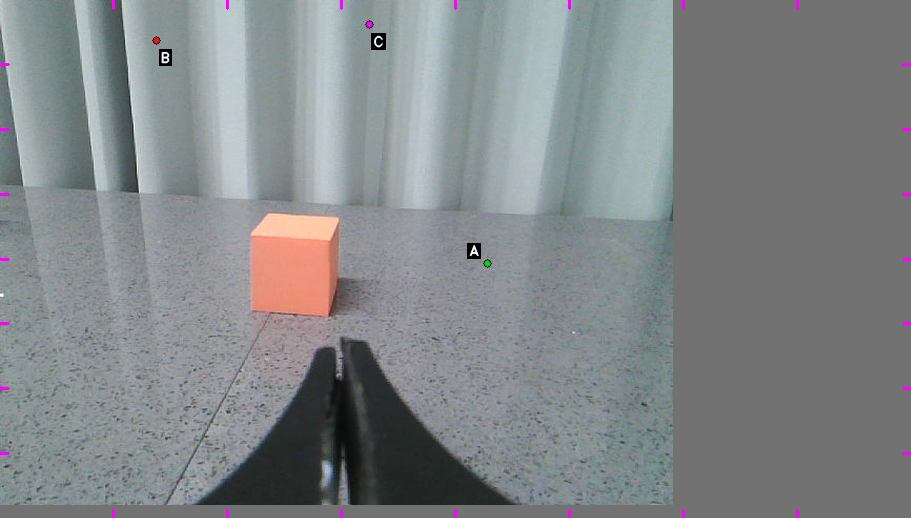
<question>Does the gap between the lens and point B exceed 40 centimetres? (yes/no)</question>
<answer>yes</answer>
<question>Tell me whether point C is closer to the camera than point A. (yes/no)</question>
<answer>no</answer>
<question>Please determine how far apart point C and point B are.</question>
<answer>28.3 centimetres</answer>
